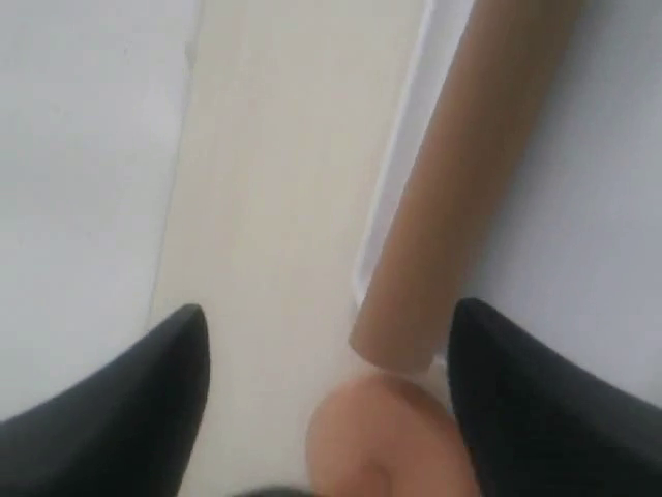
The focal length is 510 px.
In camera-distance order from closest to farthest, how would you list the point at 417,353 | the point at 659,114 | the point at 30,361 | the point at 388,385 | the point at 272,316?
the point at 659,114, the point at 417,353, the point at 388,385, the point at 272,316, the point at 30,361

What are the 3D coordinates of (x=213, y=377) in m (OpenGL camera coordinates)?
(-0.110, -0.144, -0.485)

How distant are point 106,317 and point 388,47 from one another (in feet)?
1.24

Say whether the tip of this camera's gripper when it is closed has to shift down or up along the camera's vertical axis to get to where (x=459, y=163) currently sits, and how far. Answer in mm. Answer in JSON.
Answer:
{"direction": "up", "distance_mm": 64}

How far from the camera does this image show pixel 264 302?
43.6 centimetres

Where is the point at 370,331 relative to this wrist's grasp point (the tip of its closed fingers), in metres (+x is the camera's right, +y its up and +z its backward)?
(0.023, -0.030, -0.176)

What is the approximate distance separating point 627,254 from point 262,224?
0.28 m

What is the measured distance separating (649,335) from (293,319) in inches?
9.75

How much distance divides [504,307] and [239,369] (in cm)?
25.9

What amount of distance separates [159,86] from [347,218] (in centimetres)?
23.7

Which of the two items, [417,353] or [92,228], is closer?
[417,353]

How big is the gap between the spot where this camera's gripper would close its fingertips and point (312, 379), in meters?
0.29

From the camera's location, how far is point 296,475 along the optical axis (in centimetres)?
41.2

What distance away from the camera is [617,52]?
25.2cm

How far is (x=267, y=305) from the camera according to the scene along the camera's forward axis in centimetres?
43.3

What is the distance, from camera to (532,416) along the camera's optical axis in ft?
0.26

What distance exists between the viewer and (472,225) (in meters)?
0.27

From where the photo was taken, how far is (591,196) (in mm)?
262

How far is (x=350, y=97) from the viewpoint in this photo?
1.213ft

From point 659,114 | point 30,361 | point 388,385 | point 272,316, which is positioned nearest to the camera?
point 659,114

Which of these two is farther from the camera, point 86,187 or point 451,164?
point 86,187

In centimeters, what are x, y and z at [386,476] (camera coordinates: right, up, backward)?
(3.6, -16.0, -32.7)

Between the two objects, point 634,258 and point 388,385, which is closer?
point 634,258

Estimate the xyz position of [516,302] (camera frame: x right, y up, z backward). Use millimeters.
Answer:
(106, -44, -288)

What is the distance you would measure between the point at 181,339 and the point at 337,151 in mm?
294

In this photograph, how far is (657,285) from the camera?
0.24 meters

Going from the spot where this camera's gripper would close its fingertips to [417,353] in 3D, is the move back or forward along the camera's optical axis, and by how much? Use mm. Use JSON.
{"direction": "forward", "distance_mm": 169}
